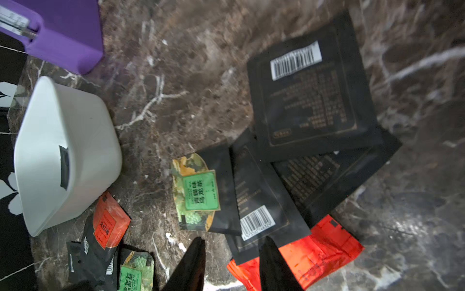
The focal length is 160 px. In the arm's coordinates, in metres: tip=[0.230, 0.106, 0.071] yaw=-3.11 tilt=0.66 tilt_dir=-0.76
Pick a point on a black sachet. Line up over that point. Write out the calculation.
Black sachet: pixel (259, 227)
Going straight down, the gripper lands at: (260, 211)
Offset right in the picture ≈ 0.001 m
Offset up in the picture ≈ -0.012 m
Picture right, in the arm's axes = (cos(yaw), sin(yaw)) = (cos(-3.11), sin(-3.11)) = (-1.000, -0.032)
Picture up, in the arm's axes = (-sin(yaw), cos(yaw)) = (0.032, -1.000)
Move = offset right × picture right + offset up × picture up = 0.001 × (-1.000, -0.032) + (-0.012) × (0.032, -1.000) = (-0.001, 0.012) m
New position = tip + move = (0.230, 0.106) + (-0.001, 0.012) = (0.229, 0.118) m
Length of the move = √((-0.001)² + 0.012²) = 0.012 m
Already lined up (within 0.02 m)? 0.012 < 0.02, so yes
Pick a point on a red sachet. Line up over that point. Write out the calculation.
Red sachet: pixel (320, 254)
Going straight down, the gripper lands at: (260, 211)
Offset right in the picture ≈ 0.046 m
Offset up in the picture ≈ -0.020 m
Picture right, in the arm's axes = (cos(yaw), sin(yaw)) = (cos(-3.11), sin(-3.11)) = (-1.000, -0.032)
Picture up, in the arm's axes = (-sin(yaw), cos(yaw)) = (0.032, -1.000)
Move = offset right × picture right + offset up × picture up = 0.046 × (-1.000, -0.032) + (-0.020) × (0.032, -1.000) = (-0.047, 0.019) m
New position = tip + move = (0.230, 0.106) + (-0.047, 0.019) = (0.183, 0.125) m
Length of the move = √((-0.047)² + 0.019²) = 0.051 m
Already lined up (within 0.02 m)? 0.051 ≥ 0.02, so no
